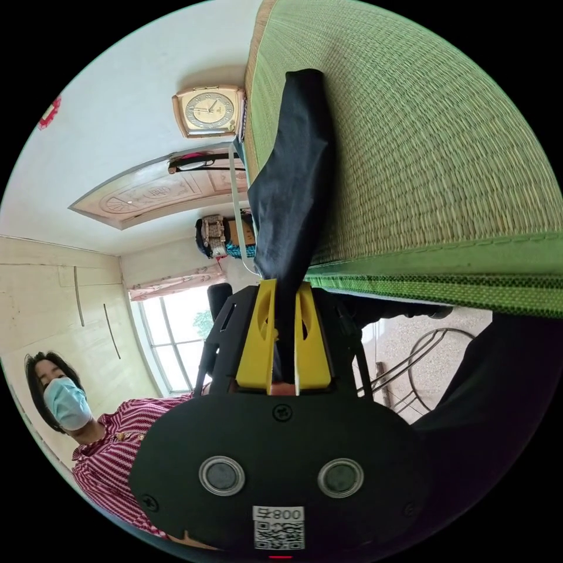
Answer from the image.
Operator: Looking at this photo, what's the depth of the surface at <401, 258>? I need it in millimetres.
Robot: approx. 127 mm
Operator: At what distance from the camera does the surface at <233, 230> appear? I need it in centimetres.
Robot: approx. 300.1 cm
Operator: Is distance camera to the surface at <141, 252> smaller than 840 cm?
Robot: yes
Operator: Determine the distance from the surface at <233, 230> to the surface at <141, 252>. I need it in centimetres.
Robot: approx. 286.1 cm
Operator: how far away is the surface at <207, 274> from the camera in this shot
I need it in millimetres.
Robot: approx. 3726 mm
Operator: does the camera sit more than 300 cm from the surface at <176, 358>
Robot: yes
